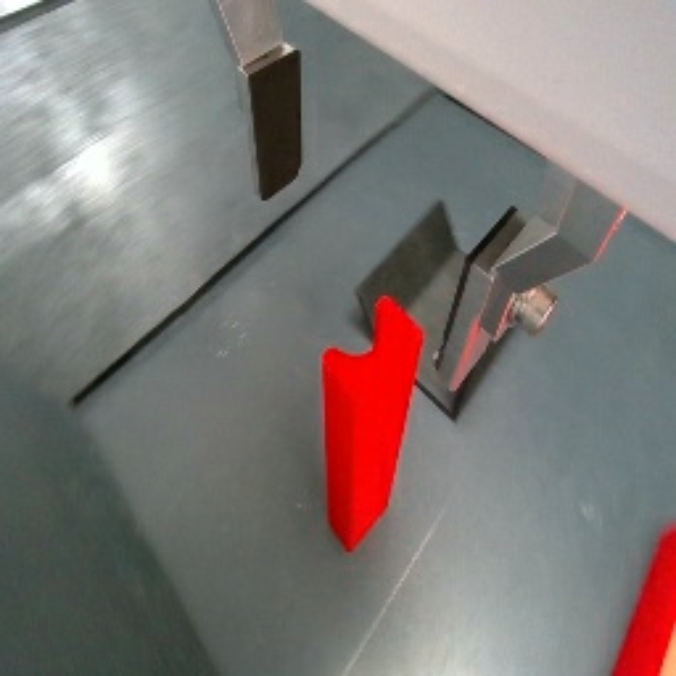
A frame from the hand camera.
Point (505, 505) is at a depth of 11.5 inches.
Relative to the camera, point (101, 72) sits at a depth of 13.4 inches.
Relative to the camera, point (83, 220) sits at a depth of 13.0 inches.
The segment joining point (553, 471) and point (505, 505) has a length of 1.8 inches.
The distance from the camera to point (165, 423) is 12.8 inches.
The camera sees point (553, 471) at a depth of 12.0 inches.
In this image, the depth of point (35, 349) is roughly 12.3 inches.
